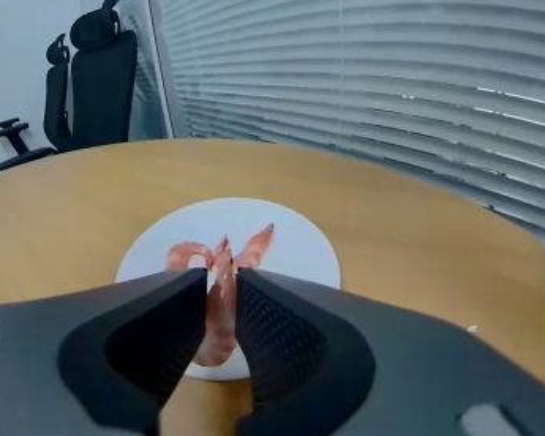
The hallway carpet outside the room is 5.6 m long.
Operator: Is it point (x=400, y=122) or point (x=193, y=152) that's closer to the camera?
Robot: point (x=400, y=122)
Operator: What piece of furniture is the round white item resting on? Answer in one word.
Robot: Table
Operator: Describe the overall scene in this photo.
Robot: A dark two-fingered gripper reaches over a wooden table, where pink shrimp-like pieces lie around a white round plate. One of the pieces is between the gripper's fingers. Black office chairs and a window with blinds are in the background.
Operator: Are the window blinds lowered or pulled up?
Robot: Lowered
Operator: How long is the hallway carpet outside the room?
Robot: The hallway carpet is 5.6 m long.
